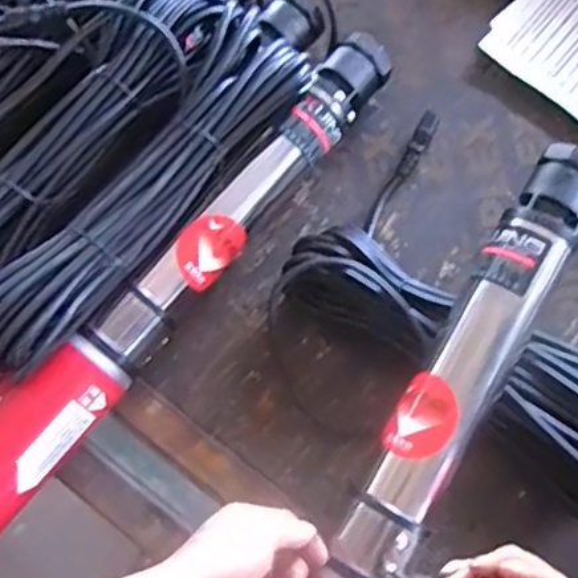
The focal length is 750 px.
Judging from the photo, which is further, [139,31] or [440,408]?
[139,31]

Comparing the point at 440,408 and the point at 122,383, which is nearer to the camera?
the point at 440,408

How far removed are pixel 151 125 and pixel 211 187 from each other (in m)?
0.07

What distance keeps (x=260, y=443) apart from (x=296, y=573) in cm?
14.0

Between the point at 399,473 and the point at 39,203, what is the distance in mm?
343

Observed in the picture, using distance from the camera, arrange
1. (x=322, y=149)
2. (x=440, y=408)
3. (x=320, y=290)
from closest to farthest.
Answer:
(x=440, y=408)
(x=320, y=290)
(x=322, y=149)

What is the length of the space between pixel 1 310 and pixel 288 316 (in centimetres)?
23.6

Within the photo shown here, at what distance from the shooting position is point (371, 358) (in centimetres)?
63.9

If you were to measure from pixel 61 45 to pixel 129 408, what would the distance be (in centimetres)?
30.2

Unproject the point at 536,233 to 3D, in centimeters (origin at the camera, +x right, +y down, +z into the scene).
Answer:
(18.8, -4.2, 56.1)

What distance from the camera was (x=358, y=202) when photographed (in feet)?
2.27

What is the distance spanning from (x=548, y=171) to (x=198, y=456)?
366 mm

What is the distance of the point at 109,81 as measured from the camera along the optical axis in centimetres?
60.4

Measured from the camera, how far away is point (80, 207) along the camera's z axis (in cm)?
59.3

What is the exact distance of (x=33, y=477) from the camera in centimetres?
56.2

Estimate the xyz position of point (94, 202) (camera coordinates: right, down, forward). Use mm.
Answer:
(-148, -66, 577)

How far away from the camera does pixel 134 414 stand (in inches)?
25.01

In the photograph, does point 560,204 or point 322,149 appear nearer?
point 560,204

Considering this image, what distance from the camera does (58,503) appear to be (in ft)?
4.68

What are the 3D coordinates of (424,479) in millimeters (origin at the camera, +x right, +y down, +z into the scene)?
(98, 138, 536)

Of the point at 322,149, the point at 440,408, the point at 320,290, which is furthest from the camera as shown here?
the point at 322,149

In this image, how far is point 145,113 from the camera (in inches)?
24.41

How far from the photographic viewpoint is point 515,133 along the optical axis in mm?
703
